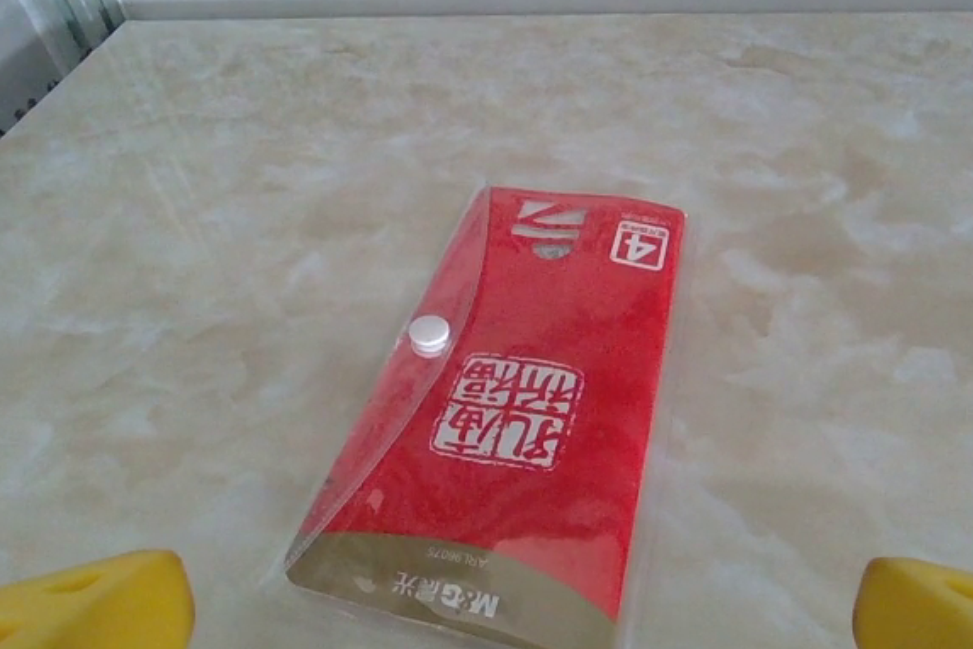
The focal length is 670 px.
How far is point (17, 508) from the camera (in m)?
0.180
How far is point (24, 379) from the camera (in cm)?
21.2
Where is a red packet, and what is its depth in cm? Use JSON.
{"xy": [476, 505], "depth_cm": 16.5}
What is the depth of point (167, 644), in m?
0.091
